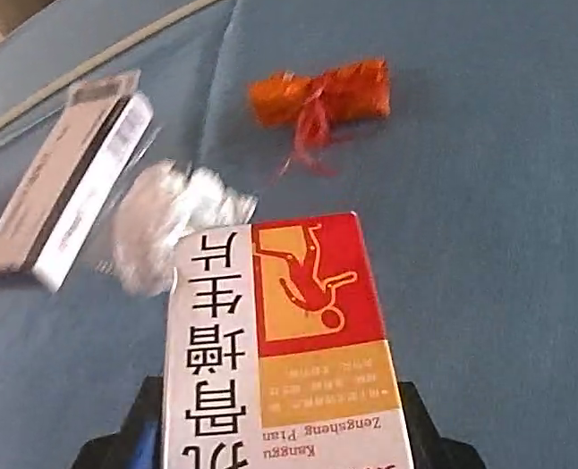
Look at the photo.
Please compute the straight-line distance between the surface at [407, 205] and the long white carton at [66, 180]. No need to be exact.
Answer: 14cm
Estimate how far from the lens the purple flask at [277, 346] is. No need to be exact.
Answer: not in frame
